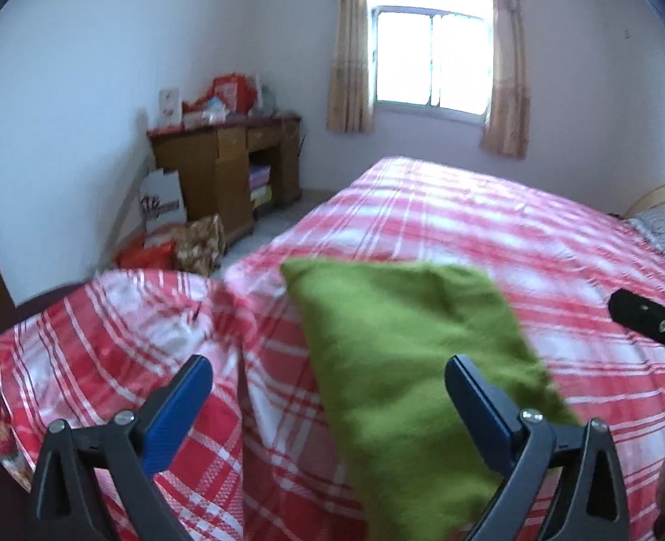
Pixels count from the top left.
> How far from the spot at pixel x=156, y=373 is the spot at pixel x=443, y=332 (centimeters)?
25.6 centimeters.
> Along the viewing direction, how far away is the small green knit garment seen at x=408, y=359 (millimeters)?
198 millimeters.
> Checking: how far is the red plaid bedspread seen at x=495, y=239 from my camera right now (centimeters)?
51.9 centimeters.
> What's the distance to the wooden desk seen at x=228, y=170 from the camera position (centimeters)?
147.7 centimeters.
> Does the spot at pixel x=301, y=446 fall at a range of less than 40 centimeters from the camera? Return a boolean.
True
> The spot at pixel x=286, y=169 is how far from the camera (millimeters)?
2152 millimeters.
